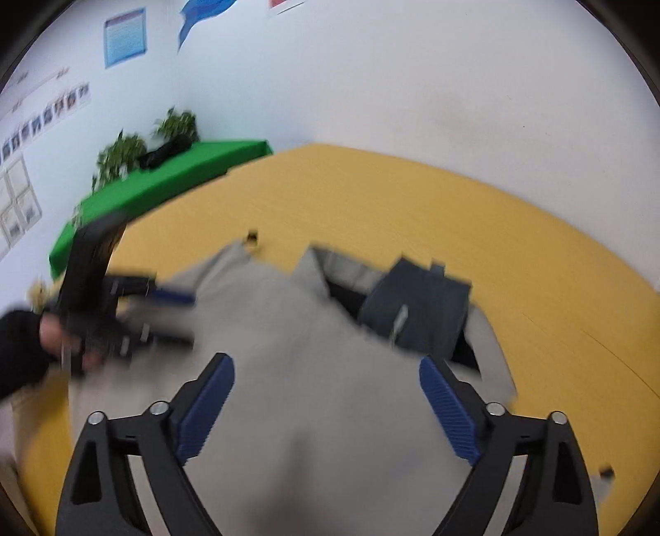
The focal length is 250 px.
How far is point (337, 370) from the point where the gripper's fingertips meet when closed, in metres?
0.06

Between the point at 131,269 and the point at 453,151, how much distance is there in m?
0.72

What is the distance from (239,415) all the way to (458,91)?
694mm

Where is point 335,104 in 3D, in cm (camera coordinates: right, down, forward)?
(2.7, -57.4, 65.8)

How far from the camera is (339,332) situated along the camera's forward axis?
0.21 metres

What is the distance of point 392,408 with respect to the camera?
16.1cm

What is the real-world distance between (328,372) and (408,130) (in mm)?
650

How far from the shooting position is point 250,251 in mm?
324

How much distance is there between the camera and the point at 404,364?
0.18m

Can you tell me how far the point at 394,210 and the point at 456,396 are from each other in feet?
1.16

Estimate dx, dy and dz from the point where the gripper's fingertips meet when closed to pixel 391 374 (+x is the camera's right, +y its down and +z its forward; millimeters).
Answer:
(48, 33, 50)

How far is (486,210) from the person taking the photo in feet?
1.29

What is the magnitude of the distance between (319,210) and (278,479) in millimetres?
364

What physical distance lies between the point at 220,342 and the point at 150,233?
0.34m

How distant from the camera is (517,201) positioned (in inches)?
17.10

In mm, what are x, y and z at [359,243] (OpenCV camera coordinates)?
(41, -53, 323)

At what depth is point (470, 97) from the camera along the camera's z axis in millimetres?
384

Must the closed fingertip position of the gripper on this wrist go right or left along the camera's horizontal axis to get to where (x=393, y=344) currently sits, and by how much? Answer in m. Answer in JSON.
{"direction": "right", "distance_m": 0.053}

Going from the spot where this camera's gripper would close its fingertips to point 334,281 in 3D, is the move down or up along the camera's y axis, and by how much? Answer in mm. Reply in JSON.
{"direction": "up", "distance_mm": 39}

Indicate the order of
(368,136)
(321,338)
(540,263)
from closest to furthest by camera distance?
(321,338) → (540,263) → (368,136)

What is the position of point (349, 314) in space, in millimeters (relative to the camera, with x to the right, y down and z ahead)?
(19, 28, 227)

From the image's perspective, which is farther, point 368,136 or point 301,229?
point 368,136

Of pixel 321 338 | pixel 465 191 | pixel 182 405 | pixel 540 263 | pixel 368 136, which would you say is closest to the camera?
pixel 182 405

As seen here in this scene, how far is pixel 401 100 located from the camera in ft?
1.69

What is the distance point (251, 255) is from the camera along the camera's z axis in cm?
31.4

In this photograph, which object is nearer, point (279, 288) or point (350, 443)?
point (350, 443)

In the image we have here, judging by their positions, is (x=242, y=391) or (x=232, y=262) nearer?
(x=242, y=391)
